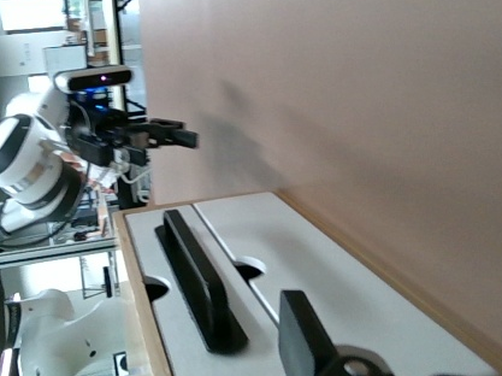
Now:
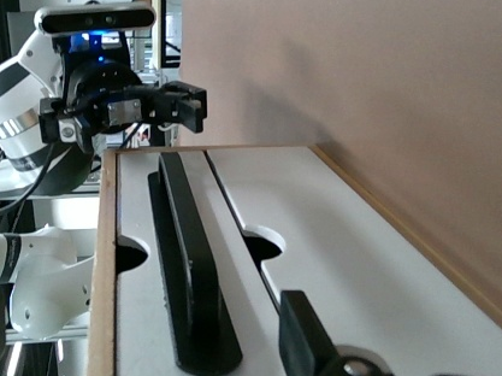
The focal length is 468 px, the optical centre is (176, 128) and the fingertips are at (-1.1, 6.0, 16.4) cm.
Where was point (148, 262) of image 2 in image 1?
[171, 292]
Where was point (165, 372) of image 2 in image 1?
[201, 356]
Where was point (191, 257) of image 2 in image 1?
[207, 280]
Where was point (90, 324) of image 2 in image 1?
[144, 335]
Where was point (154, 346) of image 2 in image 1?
[189, 342]
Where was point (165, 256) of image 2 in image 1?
[183, 285]
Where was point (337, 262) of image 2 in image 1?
[303, 275]
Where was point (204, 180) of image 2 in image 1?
[197, 227]
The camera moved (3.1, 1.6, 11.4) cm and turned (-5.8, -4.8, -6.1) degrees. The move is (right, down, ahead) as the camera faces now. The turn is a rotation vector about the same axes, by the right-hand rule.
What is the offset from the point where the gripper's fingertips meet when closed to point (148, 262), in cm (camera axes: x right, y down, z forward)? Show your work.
Match in image 1: (171, 292)
Lens distortion: small
Corrected for the turn = (171, 292) rotated by (5.8, 4.8, 6.1) degrees = (195, 241)
Parallax in x = 195 - 148 = 47 px
Pixels from centre = 195 - 176 = 19 px
Depth = (focal length · move right - pixels from centre · move ahead) / parallax = (468 · 3.1 - 19 · 11.4) / 47 = (1450.8 - 216.6) / 47 = 1234.2 / 47 = 26.3 cm
Right of the camera = (x - centre x) · depth / focal length = (148 - 176) · 26.3 / 468 = -1.6 cm
Down from the camera = (y - centre y) · depth / focal length = (262 - 128) · 26.3 / 468 = 7.5 cm
From the fingertips = (right, down, depth) - fingertips = (-1.6, 7.5, 26.3) - (-1.1, 6.0, 16.4) = (-0.5, 1.5, 9.9) cm
Would closing now pinch that exact spot? no
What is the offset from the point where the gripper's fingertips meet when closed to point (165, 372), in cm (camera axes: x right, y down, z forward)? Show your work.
Match in image 1: (201, 356)
Lens distortion: small
Corrected for the turn = (201, 356) rotated by (5.8, 4.8, 6.1) degrees = (218, 304)
Parallax in y = 304 - 372 = -68 px
Pixels from centre = 304 - 128 = 176 px
Depth = (focal length · move down - pixels from centre · move ahead) / parallax = (468 · 1.6 - 176 · 11.4) / (-68) = (748.8 - 2006.4) / (-68) = -1257.6 / (-68) = 18.5 cm
Right of the camera ≈ -0.4 cm
Down from the camera ≈ 9.8 cm
From the fingertips = (right, down, depth) - fingertips = (-0.4, 9.8, 18.5) - (-1.1, 6.0, 16.4) = (0.7, 3.8, 2.1) cm
Would closing now pinch that exact spot? no
